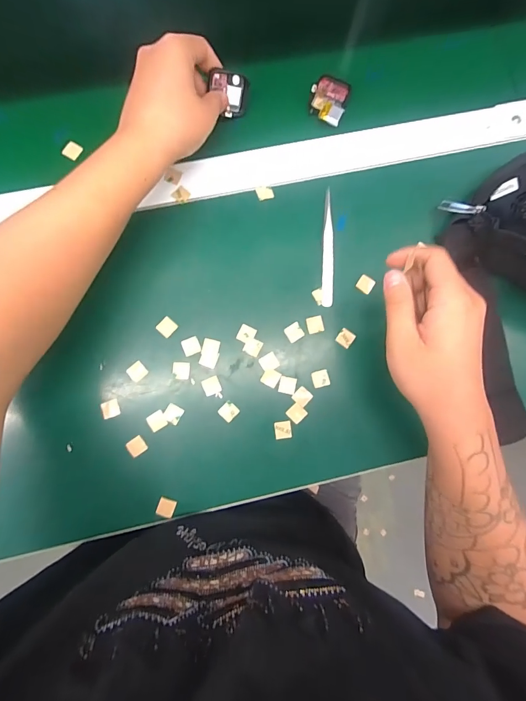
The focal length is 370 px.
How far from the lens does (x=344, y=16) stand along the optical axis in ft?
2.85

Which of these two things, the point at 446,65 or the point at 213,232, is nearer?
the point at 213,232

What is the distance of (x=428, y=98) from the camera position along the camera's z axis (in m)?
0.62

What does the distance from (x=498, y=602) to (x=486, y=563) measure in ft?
0.11

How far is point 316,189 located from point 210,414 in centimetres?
24.8

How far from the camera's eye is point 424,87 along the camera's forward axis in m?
0.61

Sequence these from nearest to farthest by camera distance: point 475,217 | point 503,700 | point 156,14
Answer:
point 503,700 → point 475,217 → point 156,14

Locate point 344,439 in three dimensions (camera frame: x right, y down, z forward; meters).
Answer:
(0.078, 0.085, 0.354)

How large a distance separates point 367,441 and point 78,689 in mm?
271

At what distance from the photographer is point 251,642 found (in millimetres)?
193

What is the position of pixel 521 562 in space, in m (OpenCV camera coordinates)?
(0.206, 0.169, 0.294)

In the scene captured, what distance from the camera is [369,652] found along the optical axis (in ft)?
0.66

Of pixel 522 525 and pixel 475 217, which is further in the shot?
pixel 475 217

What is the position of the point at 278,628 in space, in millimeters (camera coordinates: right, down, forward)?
(9, 157, 208)

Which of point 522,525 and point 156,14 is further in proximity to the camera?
point 156,14

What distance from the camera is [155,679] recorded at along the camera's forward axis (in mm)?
178

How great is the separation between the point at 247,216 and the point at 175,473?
261mm

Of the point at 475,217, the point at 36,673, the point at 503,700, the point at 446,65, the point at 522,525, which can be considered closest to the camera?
the point at 36,673

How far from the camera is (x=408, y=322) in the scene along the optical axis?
273mm

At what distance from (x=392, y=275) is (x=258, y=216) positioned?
6.16 inches

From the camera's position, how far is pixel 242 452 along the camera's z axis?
13.80 inches

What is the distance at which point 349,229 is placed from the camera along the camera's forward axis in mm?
374

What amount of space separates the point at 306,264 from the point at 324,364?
0.10 meters
